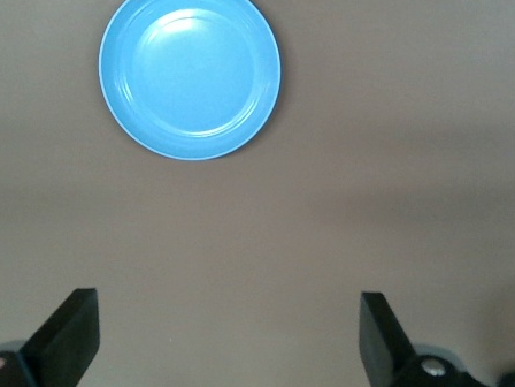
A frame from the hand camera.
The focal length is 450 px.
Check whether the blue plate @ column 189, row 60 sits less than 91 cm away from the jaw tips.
yes

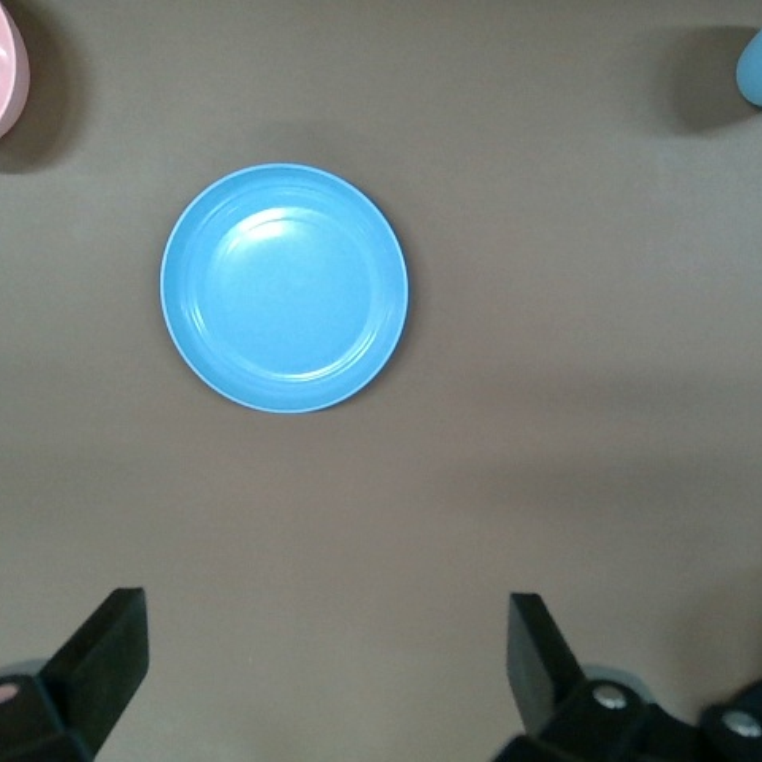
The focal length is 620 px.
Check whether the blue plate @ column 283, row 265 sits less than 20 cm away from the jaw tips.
no

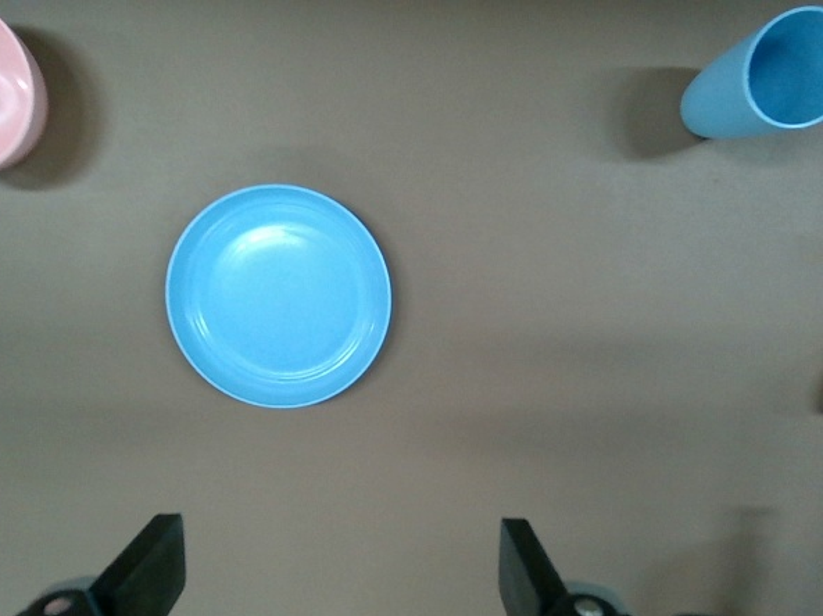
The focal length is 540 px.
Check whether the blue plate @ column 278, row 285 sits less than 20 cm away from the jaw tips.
no

